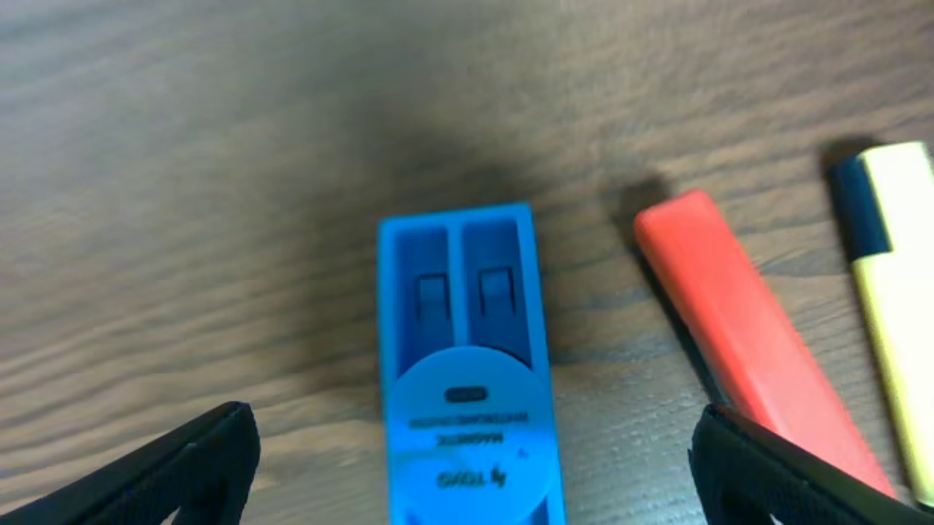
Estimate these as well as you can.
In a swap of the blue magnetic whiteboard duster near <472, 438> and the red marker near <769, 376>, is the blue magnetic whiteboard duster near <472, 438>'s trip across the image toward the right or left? right
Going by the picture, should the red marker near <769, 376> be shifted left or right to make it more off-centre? right
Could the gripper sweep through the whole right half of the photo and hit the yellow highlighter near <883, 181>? yes
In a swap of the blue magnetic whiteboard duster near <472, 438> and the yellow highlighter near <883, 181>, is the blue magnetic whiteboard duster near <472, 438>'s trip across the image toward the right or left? right
